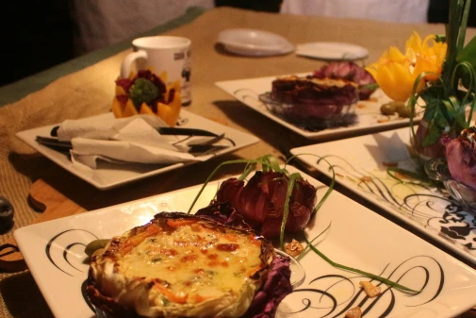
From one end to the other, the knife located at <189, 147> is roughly one hundred eighty-two millimetres.
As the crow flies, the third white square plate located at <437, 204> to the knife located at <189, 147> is two hundred thirty-two millimetres.
